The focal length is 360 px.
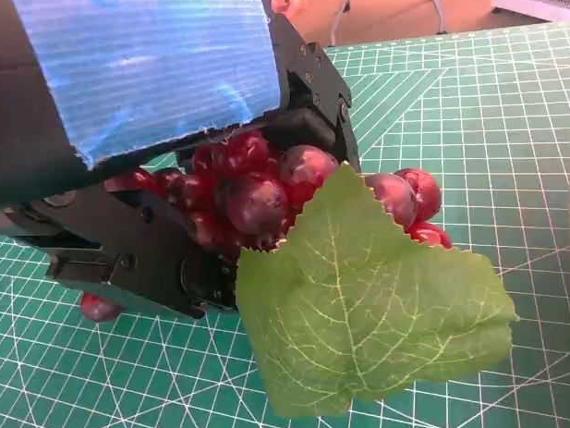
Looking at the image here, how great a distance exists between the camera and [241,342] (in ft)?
0.463

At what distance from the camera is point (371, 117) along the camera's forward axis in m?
0.212

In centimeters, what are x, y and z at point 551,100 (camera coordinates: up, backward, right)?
(5.8, -18.6, 13.7)

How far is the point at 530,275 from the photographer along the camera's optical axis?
0.427ft

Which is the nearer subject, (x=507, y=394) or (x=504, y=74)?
(x=507, y=394)

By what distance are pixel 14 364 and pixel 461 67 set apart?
0.939 ft

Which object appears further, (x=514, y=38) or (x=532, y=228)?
(x=514, y=38)

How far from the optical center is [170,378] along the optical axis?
13.8 cm

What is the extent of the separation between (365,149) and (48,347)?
0.181m

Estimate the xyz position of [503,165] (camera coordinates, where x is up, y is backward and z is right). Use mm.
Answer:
(22, -166, 100)

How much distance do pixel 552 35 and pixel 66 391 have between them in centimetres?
32.0

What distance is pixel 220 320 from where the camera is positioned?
0.150m

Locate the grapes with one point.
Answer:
[257,184]

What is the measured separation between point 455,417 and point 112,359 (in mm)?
131

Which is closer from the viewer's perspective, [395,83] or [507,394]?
[507,394]

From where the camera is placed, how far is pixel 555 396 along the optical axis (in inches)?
4.16

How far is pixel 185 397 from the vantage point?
0.132m

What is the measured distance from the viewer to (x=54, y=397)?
0.145 m
